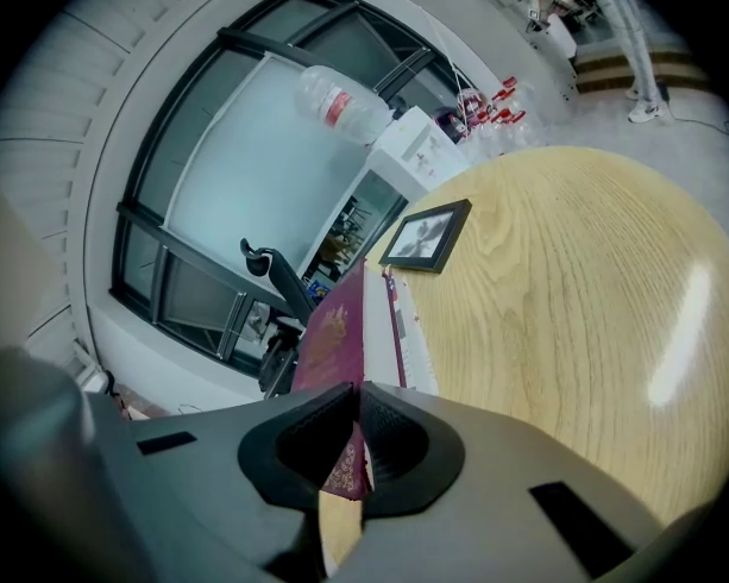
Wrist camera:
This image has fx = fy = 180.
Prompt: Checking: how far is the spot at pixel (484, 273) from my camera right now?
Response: 158 mm.

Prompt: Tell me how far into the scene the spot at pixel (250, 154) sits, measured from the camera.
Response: 962 mm.

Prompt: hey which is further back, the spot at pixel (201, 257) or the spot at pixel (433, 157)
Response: The spot at pixel (201, 257).

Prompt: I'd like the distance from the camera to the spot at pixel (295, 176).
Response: 1115 mm.

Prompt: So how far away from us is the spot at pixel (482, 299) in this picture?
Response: 149 mm.

